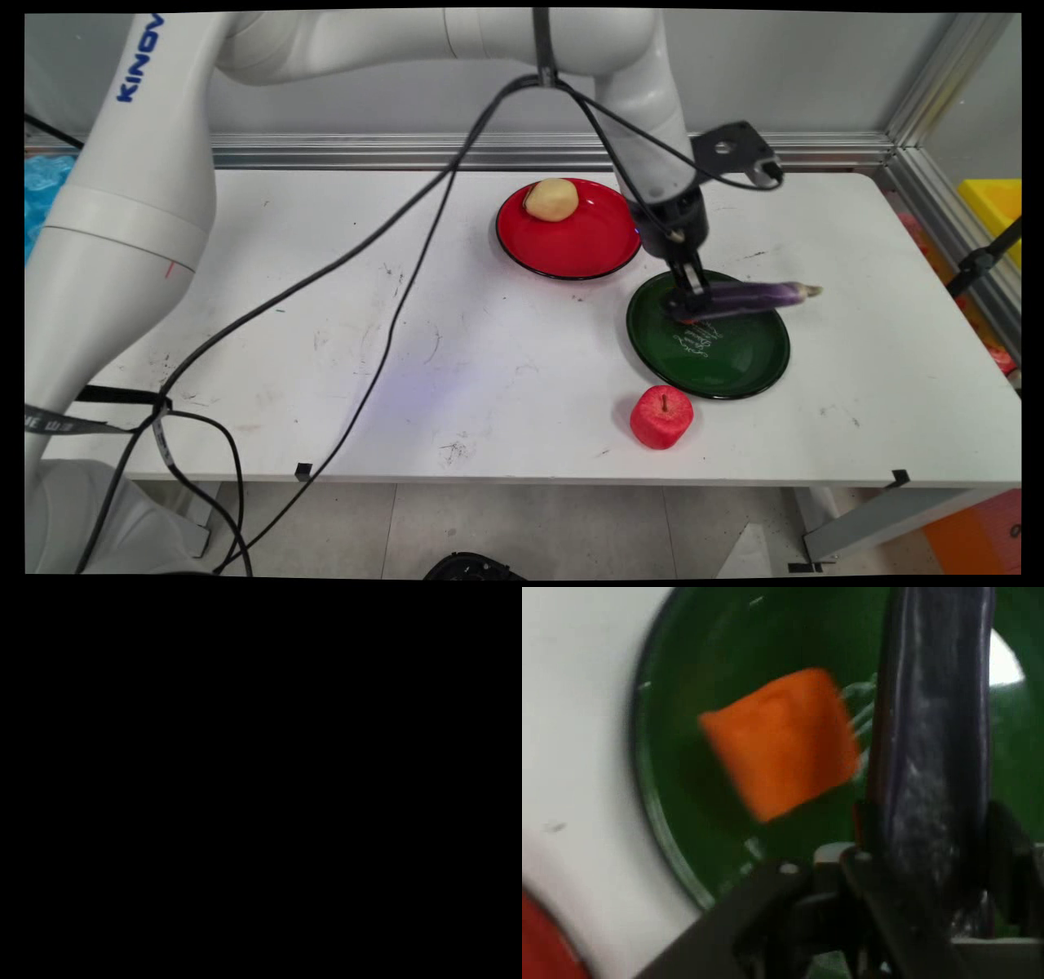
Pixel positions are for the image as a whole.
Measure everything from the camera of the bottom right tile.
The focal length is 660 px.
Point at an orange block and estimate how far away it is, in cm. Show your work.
Position in the image: (780, 739)
Edge pixels: (729, 770), (847, 711)
Apparent size = √((847 - 729)² + (770 - 711)²) = 132 px
True size ≈ 5.1 cm
Depth = focal length · true size / apparent size = 660 · 5.1 / 132 = 25.5 cm
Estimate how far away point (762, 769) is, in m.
0.247
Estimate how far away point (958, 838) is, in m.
0.177
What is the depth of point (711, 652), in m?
0.296
